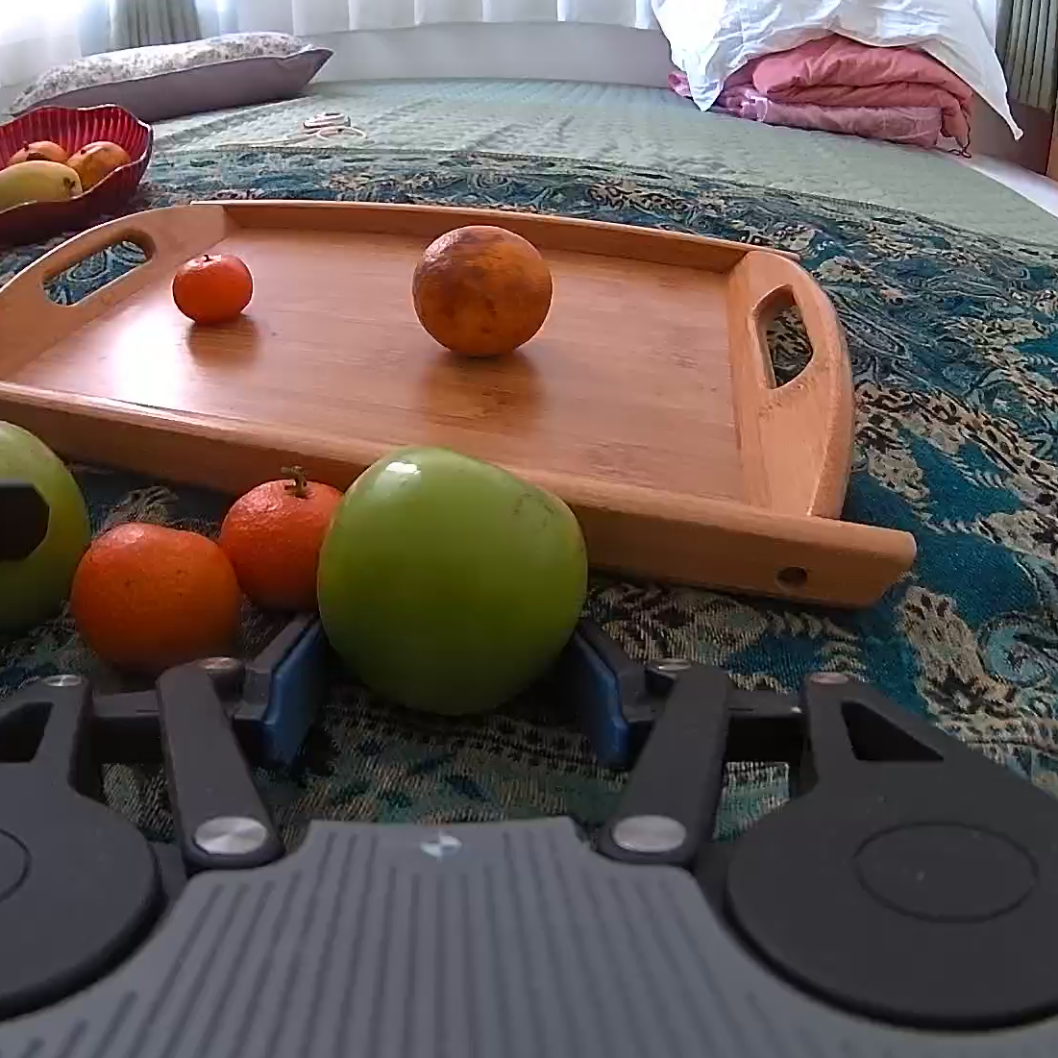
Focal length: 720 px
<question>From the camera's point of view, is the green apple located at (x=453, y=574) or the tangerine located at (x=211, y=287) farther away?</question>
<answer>The tangerine</answer>
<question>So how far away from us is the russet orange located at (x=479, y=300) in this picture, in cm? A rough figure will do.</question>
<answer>25 cm</answer>
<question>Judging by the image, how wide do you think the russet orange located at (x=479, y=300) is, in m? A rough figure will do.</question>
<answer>0.05 m</answer>
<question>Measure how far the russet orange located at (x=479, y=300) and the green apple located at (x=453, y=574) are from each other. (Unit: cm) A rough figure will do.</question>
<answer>16 cm</answer>
